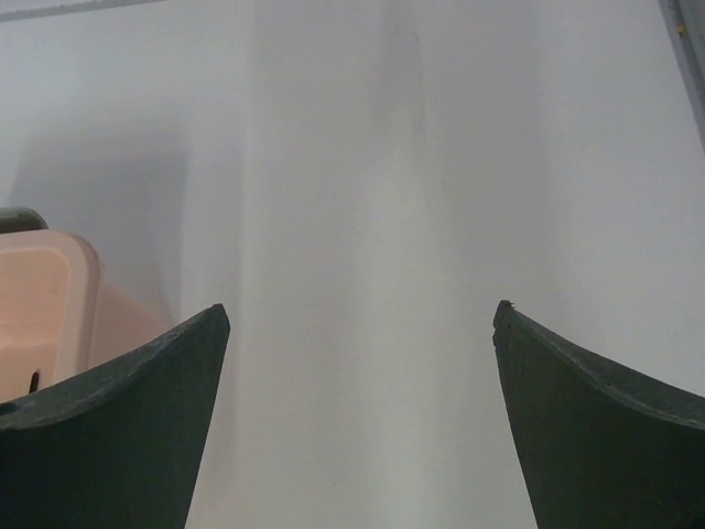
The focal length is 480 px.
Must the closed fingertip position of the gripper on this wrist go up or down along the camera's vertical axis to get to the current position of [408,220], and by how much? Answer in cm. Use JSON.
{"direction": "up", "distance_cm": 5.2}

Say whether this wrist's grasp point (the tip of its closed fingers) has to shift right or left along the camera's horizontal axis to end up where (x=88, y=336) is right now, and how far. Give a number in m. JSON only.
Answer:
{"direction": "left", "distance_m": 0.136}

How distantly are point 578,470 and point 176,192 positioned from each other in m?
0.40

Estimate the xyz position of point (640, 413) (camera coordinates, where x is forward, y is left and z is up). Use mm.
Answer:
(70, -43, -22)

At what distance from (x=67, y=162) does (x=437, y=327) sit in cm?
37.7

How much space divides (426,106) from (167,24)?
0.29 m

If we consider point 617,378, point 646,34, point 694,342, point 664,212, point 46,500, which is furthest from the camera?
point 646,34

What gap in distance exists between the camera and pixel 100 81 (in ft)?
1.59

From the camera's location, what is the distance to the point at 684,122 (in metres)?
0.38

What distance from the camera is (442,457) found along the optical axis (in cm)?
32.2

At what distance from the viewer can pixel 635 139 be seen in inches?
14.96

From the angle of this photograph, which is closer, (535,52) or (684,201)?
(684,201)

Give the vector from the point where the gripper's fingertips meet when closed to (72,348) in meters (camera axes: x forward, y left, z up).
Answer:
(0.085, 0.140, -0.024)

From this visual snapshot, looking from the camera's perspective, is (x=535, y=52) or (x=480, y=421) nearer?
(x=480, y=421)

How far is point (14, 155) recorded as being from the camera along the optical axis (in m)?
0.47

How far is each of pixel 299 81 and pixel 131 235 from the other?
20.7 cm

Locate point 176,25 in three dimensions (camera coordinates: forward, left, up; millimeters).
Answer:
(494, 182, 248)

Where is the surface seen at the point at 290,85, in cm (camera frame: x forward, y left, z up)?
(44.7, 5.8, 16.8)

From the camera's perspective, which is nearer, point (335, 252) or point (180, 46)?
point (335, 252)

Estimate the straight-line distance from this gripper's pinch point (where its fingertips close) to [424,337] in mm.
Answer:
211

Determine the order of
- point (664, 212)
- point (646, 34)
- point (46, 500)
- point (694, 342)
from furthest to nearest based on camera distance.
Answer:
1. point (646, 34)
2. point (664, 212)
3. point (694, 342)
4. point (46, 500)

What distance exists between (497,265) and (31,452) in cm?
33.6

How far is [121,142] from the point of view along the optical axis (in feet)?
1.49

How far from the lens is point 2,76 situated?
506mm

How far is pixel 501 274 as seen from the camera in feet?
1.18

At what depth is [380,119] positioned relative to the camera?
42.0 cm

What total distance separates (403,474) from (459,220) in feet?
0.63
